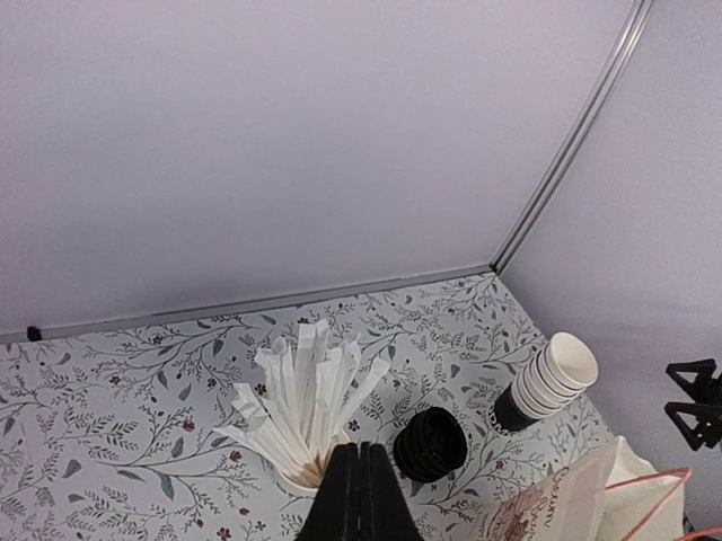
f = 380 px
Operator: Please report the distance between the lens and the spot at pixel (505, 169). Reply in plain English.
Robot: I'd estimate 0.689 metres.
Operator: Which is closer to the camera if you compare the spot at pixel (142, 51) and the spot at pixel (690, 193)? Reply in plain English.
Robot: The spot at pixel (142, 51) is nearer.
Operator: Which is closest to the camera between the spot at pixel (362, 214) and the spot at pixel (632, 471)? Reply in plain English.
Robot: Going with the spot at pixel (632, 471).
Operator: I want to know how far the spot at pixel (690, 193) is from the spot at pixel (505, 315). Reply in plain English.
Robot: About 0.460 metres.
Operator: What's the camera's distance to the spot at pixel (399, 317)? Reply in plain English.
Robot: Maybe 0.694 metres.
Operator: distance camera the spot at pixel (505, 315)
Reply in plain English.
Robot: Looks like 0.781 metres.
